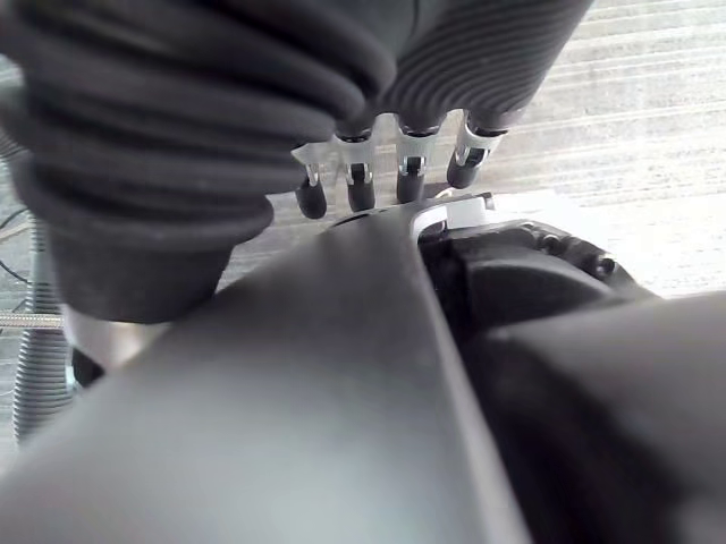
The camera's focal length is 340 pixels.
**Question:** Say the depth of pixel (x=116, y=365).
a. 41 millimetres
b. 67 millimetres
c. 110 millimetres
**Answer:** b

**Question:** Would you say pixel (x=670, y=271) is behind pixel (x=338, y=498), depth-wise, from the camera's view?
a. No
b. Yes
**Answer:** b

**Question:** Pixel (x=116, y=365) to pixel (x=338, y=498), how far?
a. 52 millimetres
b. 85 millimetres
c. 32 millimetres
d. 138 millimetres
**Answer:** a

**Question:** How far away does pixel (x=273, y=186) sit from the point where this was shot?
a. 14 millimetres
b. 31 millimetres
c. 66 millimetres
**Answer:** c

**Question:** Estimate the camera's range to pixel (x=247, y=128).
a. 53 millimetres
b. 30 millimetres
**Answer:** a

